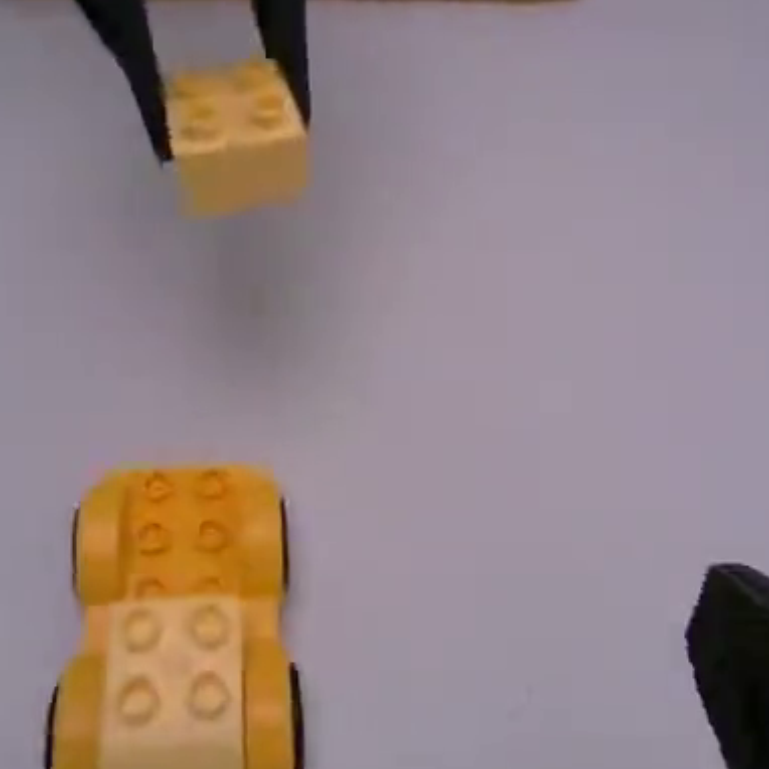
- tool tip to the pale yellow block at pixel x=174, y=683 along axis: 0.060 m
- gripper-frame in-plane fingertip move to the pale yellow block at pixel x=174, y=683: 0.035 m to the left; 0.084 m down
